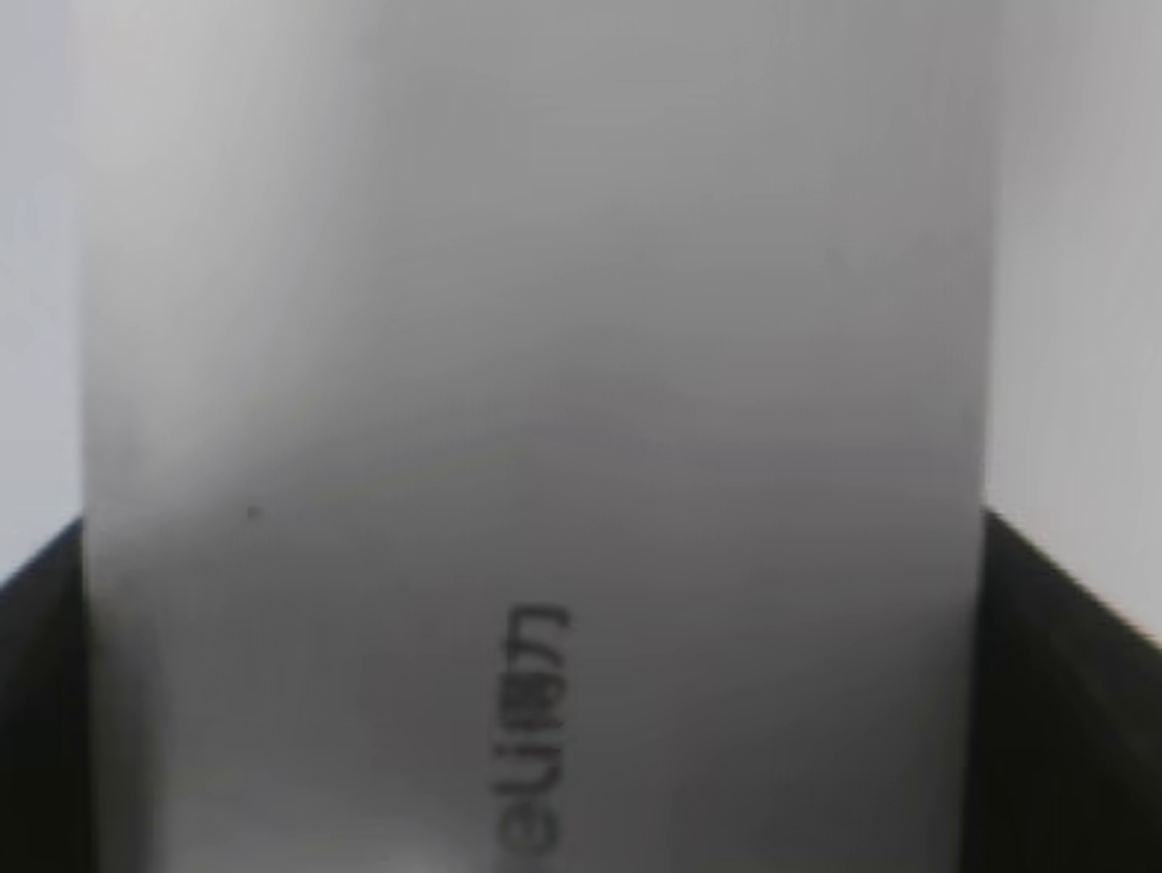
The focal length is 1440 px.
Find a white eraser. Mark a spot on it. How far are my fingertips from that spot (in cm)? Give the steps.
Where the fingertips would meet: at (523, 591), depth: about 12.1 cm
White eraser: at (532, 225), depth: about 9.0 cm
Forward = object depth - fingertip depth = 9.0 - 12.1 = -3.1 cm
Right of the fingertips: about 0.1 cm
Down from the fingertips: about -2.9 cm
Straight-line distance = sqrt(forward^2 + right^2 + down^2) = sqrt((-3.1)^2 + 0.1^2 + (-2.9)^2) = 4.2 cm
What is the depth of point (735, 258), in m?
0.091
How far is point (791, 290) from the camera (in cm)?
9.1
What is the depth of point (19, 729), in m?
0.086
